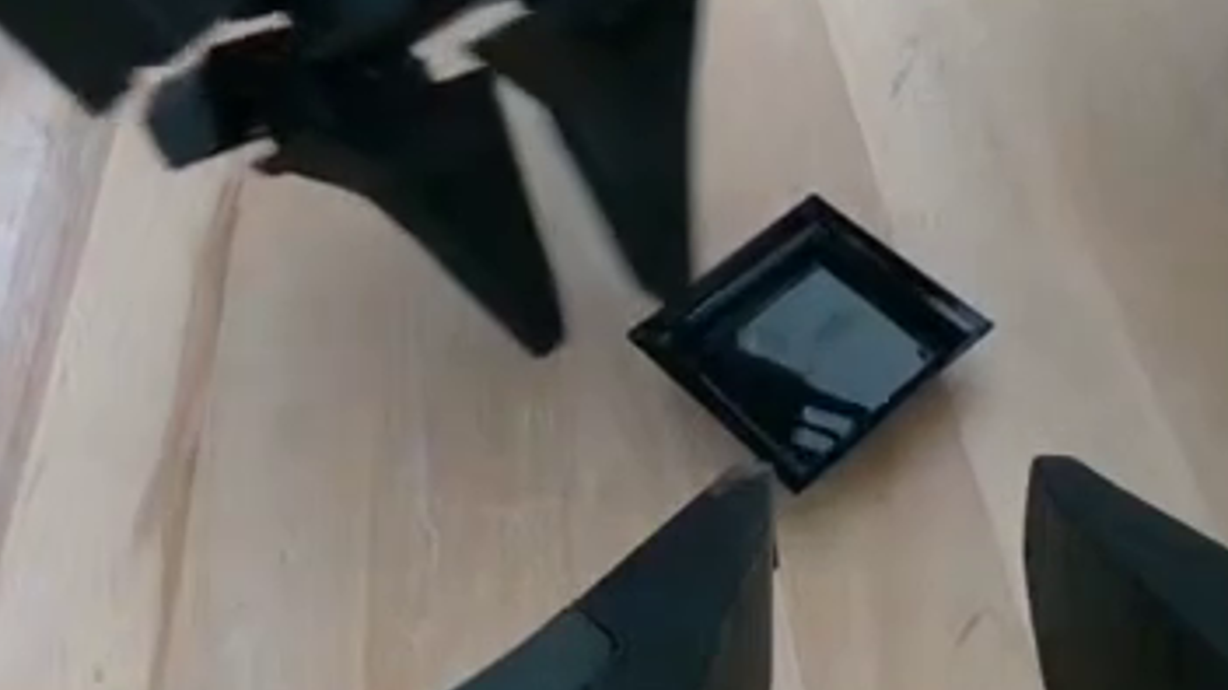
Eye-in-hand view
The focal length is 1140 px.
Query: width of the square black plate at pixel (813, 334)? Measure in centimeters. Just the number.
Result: 6.0
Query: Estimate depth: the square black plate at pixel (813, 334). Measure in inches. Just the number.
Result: 10.8
